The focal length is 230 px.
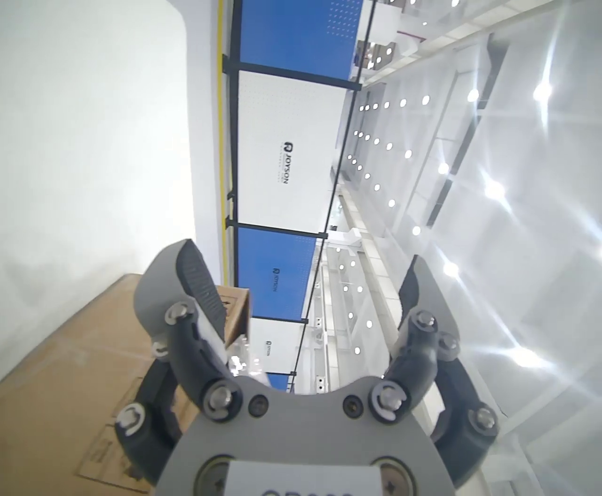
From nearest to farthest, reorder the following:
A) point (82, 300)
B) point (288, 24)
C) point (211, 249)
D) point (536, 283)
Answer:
point (82, 300), point (288, 24), point (211, 249), point (536, 283)

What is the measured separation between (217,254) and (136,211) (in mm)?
2197

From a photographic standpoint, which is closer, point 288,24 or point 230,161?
point 288,24

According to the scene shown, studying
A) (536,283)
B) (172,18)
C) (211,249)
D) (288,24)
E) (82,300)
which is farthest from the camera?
(536,283)

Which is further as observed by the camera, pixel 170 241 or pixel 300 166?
pixel 300 166

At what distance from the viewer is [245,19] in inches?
61.43

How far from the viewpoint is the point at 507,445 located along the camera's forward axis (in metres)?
5.24

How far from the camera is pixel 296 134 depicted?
2.06 m

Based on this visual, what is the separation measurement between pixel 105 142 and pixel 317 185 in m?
2.19

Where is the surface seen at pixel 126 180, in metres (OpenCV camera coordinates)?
(-0.223, -0.083, 0.266)

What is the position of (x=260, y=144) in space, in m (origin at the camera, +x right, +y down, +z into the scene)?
(-0.440, -0.978, 2.106)

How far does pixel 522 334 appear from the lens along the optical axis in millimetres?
5790

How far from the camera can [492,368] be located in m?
6.41

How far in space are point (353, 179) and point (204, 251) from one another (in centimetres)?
1218.7

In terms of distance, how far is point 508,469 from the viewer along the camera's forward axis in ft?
15.68

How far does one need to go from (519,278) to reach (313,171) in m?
7.22

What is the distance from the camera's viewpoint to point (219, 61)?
1579mm

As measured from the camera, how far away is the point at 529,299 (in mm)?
5719

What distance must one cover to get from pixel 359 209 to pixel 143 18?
13.04 m

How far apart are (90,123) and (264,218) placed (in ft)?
7.64

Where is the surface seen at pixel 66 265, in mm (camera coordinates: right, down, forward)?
(-234, 17, 204)

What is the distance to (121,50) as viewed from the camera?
22.0 cm
